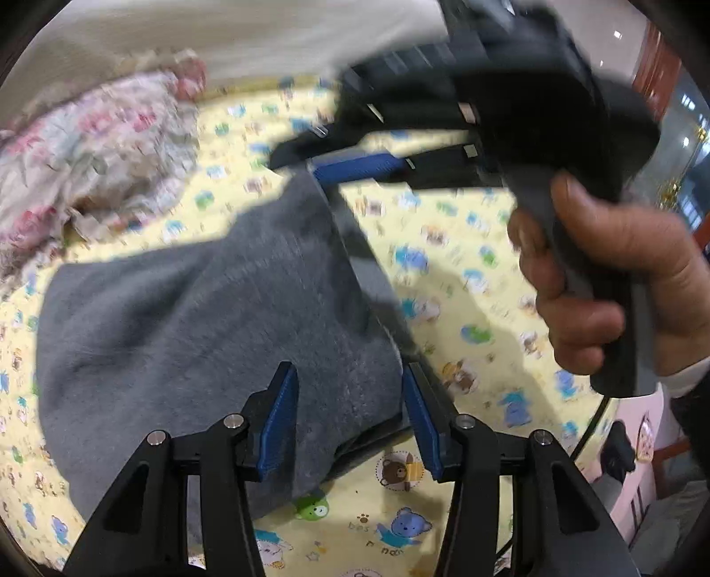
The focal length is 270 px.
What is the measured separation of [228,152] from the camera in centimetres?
32.1

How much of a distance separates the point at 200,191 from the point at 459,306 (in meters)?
0.31

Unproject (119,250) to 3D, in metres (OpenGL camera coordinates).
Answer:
(-0.269, 0.056, -0.231)

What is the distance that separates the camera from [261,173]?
29.8 centimetres

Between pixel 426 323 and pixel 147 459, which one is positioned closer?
pixel 147 459

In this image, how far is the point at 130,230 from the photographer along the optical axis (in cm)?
24.6

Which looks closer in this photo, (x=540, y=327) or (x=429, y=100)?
(x=429, y=100)

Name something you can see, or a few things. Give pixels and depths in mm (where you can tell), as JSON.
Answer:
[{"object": "yellow bear-print bedsheet", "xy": [465, 283], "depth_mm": 255}, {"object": "grey fleece pants", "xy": [213, 318]}]

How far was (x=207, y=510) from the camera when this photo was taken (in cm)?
3.9

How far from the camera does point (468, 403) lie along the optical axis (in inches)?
7.39

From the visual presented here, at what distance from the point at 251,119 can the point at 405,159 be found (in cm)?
35.5

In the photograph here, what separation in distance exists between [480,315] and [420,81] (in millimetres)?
211

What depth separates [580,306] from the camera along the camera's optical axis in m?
0.08

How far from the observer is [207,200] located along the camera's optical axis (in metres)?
0.27

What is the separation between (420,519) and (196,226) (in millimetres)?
334

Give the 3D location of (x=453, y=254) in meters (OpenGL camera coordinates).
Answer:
(0.110, 0.046, -0.273)

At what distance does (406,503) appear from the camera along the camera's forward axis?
0.14 metres

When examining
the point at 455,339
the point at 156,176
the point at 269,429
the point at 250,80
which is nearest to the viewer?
the point at 269,429
